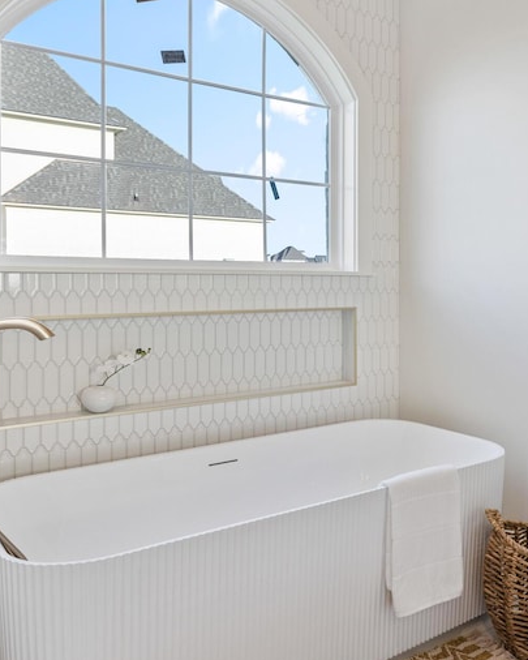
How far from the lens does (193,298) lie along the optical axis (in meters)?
2.56

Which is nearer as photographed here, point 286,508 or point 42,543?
point 42,543

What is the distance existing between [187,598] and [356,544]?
1.76 ft

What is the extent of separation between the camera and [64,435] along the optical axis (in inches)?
90.8

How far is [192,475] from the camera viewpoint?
2.44 meters

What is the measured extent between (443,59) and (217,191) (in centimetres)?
120

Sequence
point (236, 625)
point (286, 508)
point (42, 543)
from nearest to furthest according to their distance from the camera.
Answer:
point (236, 625), point (42, 543), point (286, 508)

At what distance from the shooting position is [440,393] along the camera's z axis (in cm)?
295

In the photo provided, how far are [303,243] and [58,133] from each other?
114cm

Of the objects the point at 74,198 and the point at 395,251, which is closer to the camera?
the point at 74,198

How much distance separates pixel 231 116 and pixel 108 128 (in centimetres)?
55

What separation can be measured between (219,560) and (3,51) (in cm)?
182

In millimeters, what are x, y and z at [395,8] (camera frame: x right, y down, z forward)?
(640, -1566, 3073)

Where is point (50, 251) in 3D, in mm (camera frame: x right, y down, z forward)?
(-760, -285, 2396)

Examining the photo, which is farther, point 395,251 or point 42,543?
point 395,251

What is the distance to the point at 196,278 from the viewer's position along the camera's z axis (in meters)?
2.57

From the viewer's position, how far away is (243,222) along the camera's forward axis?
2.82 meters

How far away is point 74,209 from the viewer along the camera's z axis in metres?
2.44

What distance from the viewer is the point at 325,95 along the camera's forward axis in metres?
3.01

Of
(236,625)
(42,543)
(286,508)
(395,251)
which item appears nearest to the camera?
(236,625)

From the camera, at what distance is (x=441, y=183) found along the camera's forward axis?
2901mm

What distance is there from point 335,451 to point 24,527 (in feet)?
4.13

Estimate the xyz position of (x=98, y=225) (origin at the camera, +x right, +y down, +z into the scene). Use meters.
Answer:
(-0.62, -0.40, 2.49)
